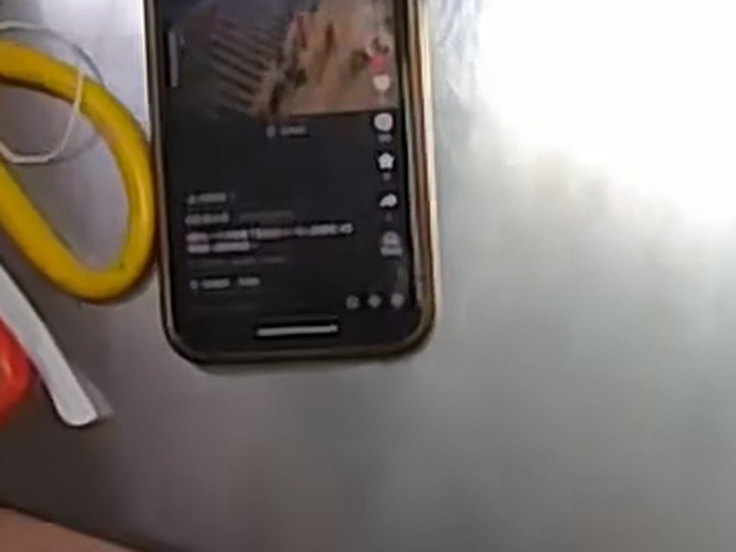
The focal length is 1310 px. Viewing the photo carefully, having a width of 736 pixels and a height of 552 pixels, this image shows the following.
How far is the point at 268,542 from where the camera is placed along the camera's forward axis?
18.76 inches

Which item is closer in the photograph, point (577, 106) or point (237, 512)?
point (577, 106)

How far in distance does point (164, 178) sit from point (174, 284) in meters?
0.03

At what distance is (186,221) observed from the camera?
1.223 ft

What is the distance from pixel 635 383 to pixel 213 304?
174 mm

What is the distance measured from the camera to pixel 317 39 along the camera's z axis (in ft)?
1.21

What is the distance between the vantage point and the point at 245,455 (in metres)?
0.47

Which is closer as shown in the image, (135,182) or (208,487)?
(135,182)

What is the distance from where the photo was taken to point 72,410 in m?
0.39

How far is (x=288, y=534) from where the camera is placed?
0.48 m

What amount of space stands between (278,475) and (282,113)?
161 millimetres

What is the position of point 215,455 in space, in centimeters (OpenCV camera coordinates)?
(-5.5, 6.4, 46.9)

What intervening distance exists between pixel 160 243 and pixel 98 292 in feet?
0.08

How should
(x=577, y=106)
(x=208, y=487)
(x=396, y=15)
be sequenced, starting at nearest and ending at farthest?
1. (x=396, y=15)
2. (x=577, y=106)
3. (x=208, y=487)

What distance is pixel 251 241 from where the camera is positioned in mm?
371

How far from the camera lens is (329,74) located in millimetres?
368

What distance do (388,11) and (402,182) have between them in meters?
0.05

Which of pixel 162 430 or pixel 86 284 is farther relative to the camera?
pixel 162 430

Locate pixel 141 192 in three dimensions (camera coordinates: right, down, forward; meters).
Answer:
(-0.066, -0.024, 0.378)

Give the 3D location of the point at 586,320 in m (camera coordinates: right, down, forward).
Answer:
(0.077, 0.016, 0.463)

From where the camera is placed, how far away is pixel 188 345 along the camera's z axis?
1.230 feet

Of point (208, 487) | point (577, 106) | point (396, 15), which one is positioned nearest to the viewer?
point (396, 15)

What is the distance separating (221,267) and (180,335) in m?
0.02
